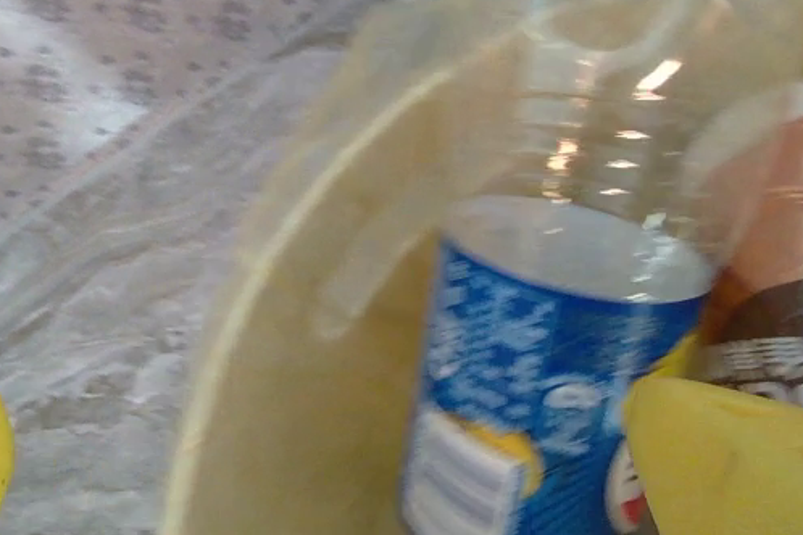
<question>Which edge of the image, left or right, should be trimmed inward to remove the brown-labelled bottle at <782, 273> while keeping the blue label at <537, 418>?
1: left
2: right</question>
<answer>2</answer>
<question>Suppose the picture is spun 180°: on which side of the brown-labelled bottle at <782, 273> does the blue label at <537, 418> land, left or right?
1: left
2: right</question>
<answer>2</answer>
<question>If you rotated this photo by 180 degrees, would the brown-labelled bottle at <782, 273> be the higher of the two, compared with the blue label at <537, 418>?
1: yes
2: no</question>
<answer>2</answer>
